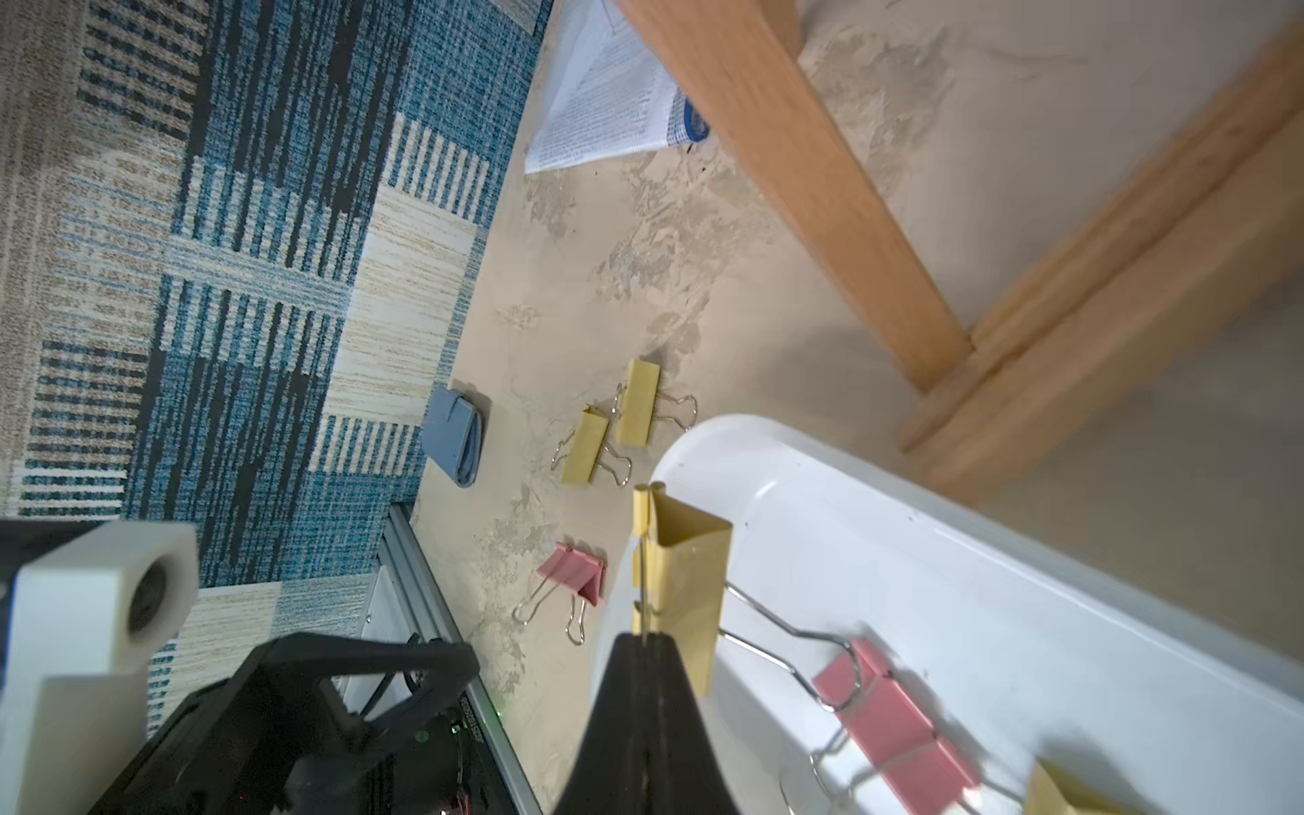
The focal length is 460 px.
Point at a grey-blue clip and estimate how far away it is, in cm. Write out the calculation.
Pixel: (450, 434)
Edges: (444, 472), (462, 393)
Span in pixels = √((462 − 444)² + (472 − 393)²) = 81 px
Physical span ≈ 8.0 cm
Distance = focal length × physical span ÷ span in pixels = 460 × 8.0 ÷ 81 = 45.4 cm
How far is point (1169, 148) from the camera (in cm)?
11.7
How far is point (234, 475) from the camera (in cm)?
50.9
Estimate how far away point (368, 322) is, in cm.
53.7
